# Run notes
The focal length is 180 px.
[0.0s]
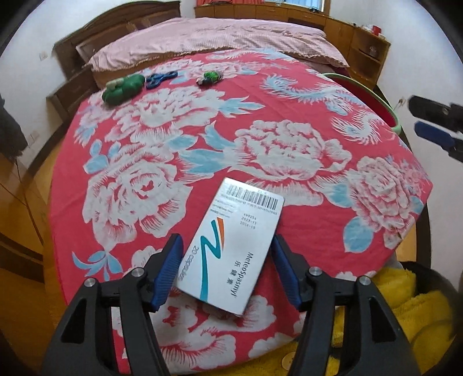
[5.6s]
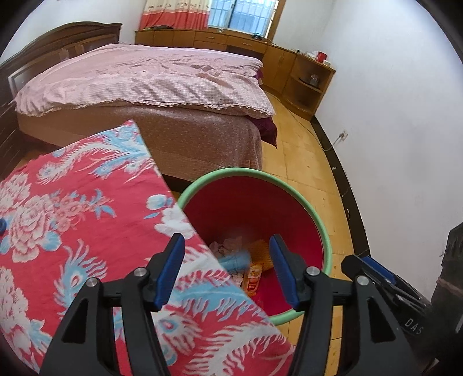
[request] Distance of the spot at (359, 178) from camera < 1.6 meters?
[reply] yes
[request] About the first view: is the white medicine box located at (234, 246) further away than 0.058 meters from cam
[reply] yes
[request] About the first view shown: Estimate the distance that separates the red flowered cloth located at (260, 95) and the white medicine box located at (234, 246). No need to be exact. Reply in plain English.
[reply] Somewhere around 0.22 meters.
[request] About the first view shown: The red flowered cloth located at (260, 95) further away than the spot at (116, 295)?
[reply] yes
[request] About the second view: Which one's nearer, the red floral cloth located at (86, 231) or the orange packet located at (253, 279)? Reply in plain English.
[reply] The red floral cloth, by the look of it.
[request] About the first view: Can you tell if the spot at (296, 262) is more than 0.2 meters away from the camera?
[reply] no
